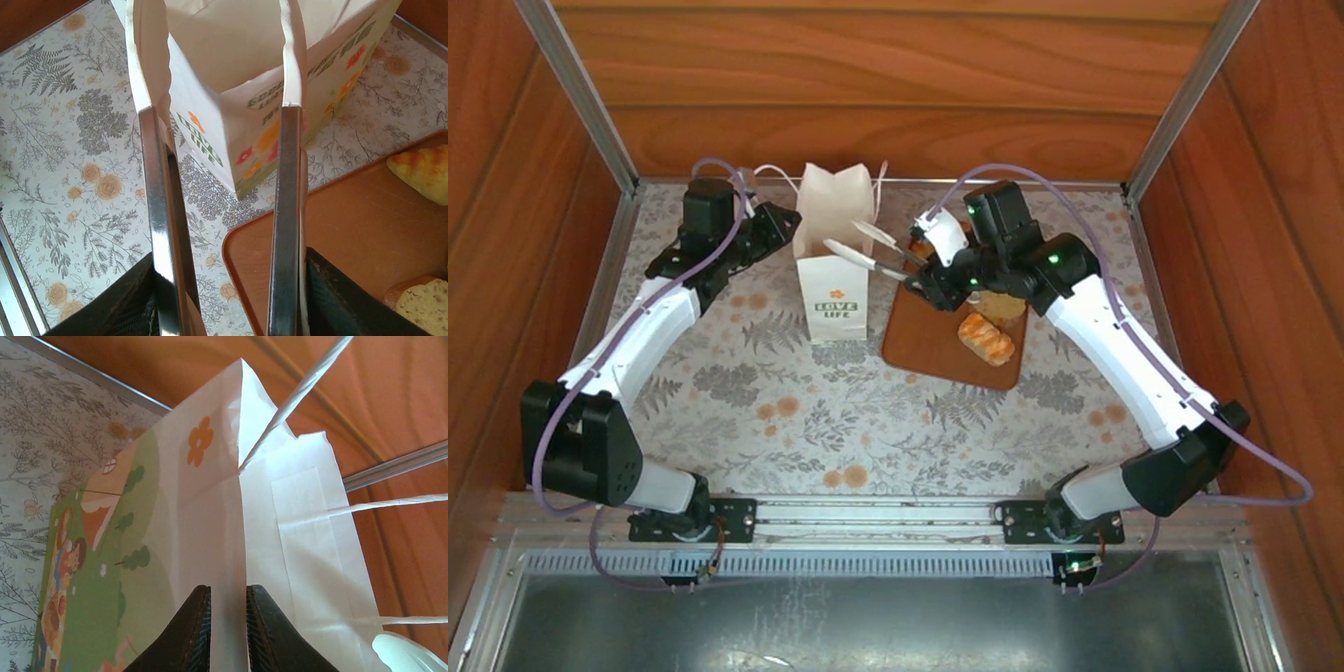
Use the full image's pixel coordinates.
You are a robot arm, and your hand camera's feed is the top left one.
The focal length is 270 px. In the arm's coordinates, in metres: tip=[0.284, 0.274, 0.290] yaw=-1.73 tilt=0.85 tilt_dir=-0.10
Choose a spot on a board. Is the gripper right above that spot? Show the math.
Board: pixel (350, 231)
Going straight down, the gripper lands at: (245, 275)
Error right in the picture ~ 0.139 m
Error up in the picture ~ 0.051 m
Picture right, in the arm's axes = (cos(yaw), sin(yaw)) = (cos(-1.73), sin(-1.73)) = (-0.159, -0.987)
Picture up, in the arm's axes = (-sin(yaw), cos(yaw)) = (0.987, -0.159)
Move = error right * picture right + error up * picture up = 0.139 * (-0.159, -0.987) + 0.051 * (0.987, -0.159) = (0.028, -0.145) m
Goal = tip + move = (0.284, 0.274) + (0.028, -0.145) = (0.312, 0.129) m
Length of the move = sqrt(0.028**2 + (-0.145)**2) = 0.148 m
Lined up (within 0.02 m)? 0.148 >= 0.02, so no
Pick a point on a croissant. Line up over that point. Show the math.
Croissant: pixel (423, 171)
Going straight down, the gripper lands at: (245, 275)
Error right in the picture ~ 0.229 m
Error up in the picture ~ 0.116 m
Picture right, in the arm's axes = (cos(yaw), sin(yaw)) = (cos(-1.73), sin(-1.73)) = (-0.159, -0.987)
Picture up, in the arm's axes = (-sin(yaw), cos(yaw)) = (0.987, -0.159)
Move = error right * picture right + error up * picture up = 0.229 * (-0.159, -0.987) + 0.116 * (0.987, -0.159) = (0.078, -0.244) m
Goal = tip + move = (0.284, 0.274) + (0.078, -0.244) = (0.362, 0.030) m
Length of the move = sqrt(0.078**2 + (-0.244)**2) = 0.256 m
Lined up already (within 0.02 m)? 0.256 >= 0.02, so no
